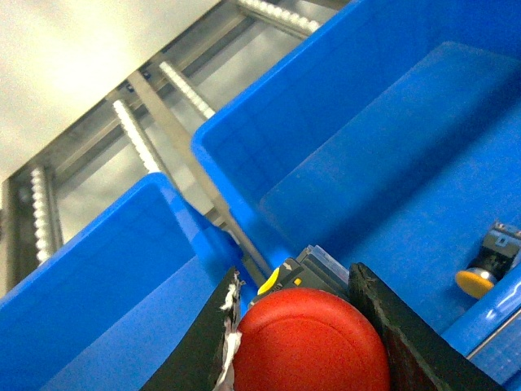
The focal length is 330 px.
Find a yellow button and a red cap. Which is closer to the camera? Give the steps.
Yellow button: pixel (475, 285), depth ≈ 30.0 cm
Red cap: pixel (306, 341), depth ≈ 7.4 cm
Compare the depths: 7.4 < 30.0
Closer: red cap
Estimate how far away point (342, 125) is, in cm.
49.9
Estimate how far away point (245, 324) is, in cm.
7.9
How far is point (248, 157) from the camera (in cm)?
43.5
